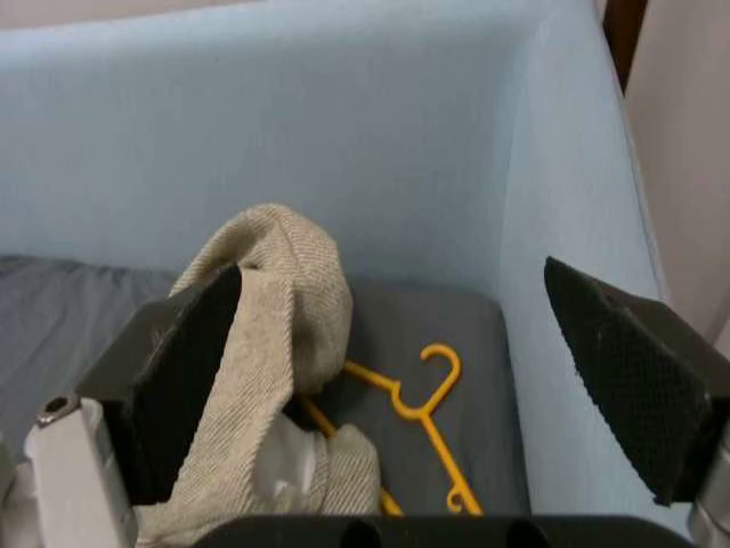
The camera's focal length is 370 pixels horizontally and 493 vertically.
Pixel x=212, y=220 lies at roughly 29.2 inches from the camera.
